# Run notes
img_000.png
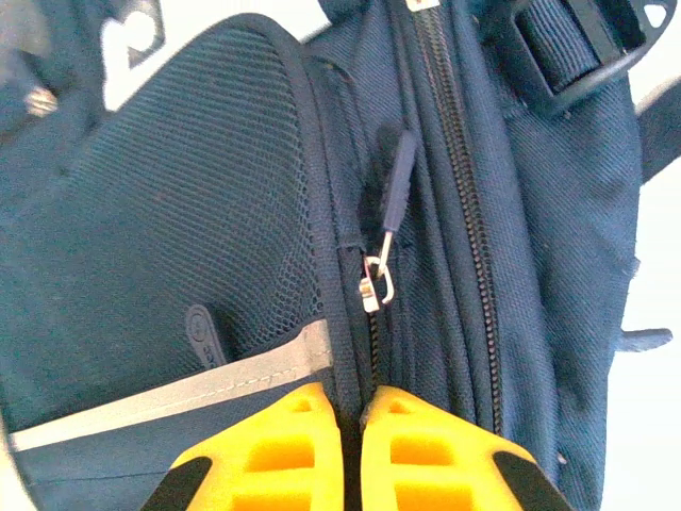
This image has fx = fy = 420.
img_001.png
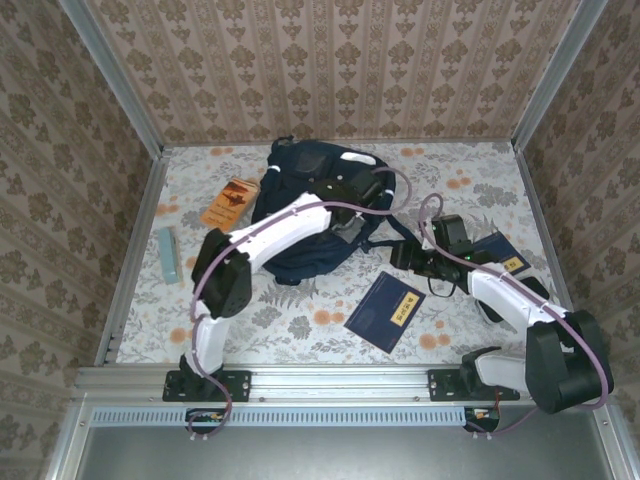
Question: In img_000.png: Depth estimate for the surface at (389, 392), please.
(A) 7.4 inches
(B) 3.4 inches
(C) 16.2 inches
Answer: (B) 3.4 inches

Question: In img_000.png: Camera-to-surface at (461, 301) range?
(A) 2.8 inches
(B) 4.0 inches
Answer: (B) 4.0 inches

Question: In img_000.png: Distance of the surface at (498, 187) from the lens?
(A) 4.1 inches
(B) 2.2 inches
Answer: (A) 4.1 inches

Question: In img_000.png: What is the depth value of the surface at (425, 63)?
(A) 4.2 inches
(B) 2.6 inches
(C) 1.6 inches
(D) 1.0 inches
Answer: (A) 4.2 inches

